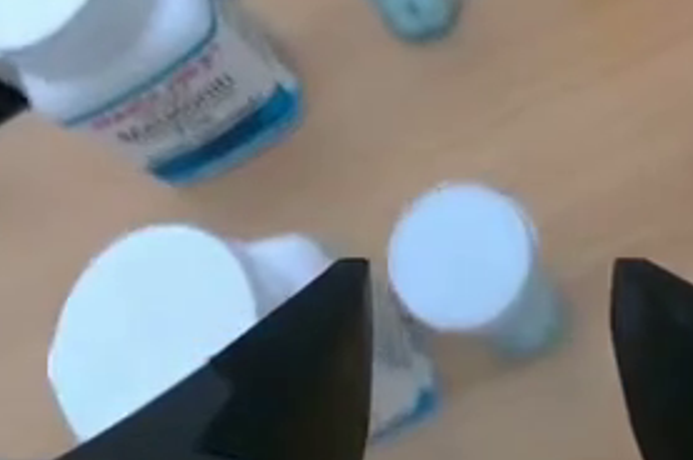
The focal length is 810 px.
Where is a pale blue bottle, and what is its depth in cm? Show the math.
Pixel: (469, 271)
Edges: (400, 303), (539, 251)
Size in the image = sqrt((539 - 400)^2 + (303 - 251)^2) = 148 px
Physical size: about 2.7 cm
Depth = focal length * physical size / size in the image = 810 * 2.7 / 148 = 14.8 cm
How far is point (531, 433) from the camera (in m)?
0.186
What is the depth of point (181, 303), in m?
0.130
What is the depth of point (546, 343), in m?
0.191
